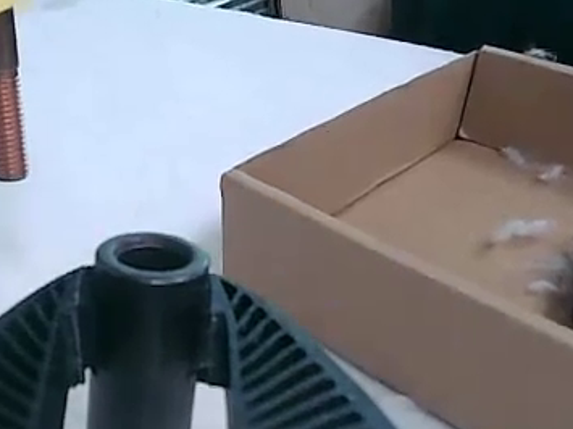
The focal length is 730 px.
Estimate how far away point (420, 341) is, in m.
0.18
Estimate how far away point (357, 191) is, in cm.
27.7
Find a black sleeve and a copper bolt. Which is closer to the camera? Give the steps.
Black sleeve: pixel (141, 350), depth ≈ 11.8 cm
Copper bolt: pixel (4, 107), depth ≈ 18.8 cm
Depths: 11.8 < 18.8
Closer: black sleeve
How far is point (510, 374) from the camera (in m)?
0.16
